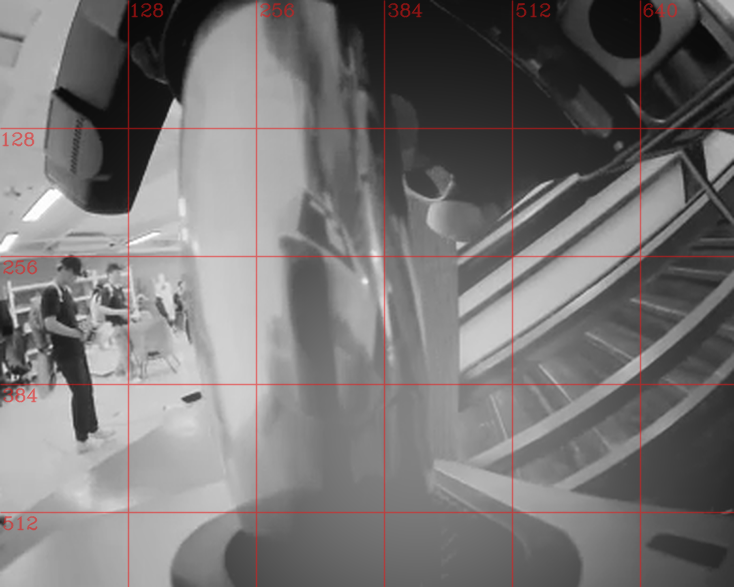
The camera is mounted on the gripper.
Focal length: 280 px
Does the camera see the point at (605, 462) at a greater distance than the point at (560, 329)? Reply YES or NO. YES
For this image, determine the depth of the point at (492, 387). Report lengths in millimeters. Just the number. 479
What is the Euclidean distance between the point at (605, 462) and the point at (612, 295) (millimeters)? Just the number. 498
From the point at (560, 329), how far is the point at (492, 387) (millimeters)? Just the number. 161
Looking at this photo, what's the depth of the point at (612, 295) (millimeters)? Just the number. 404
